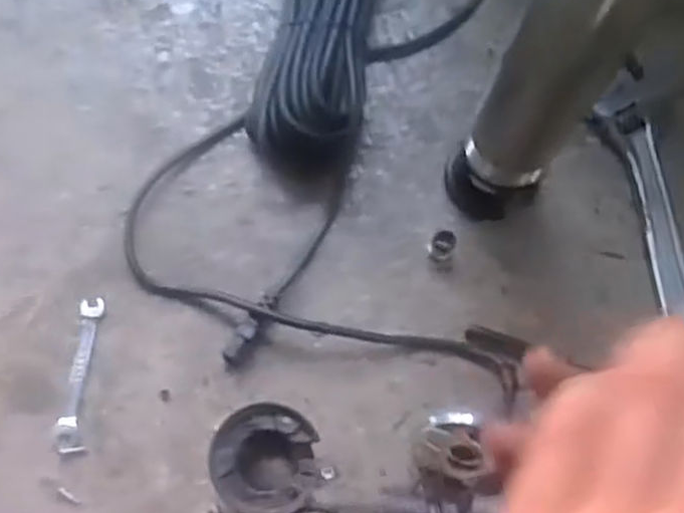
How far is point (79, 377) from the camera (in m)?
0.609
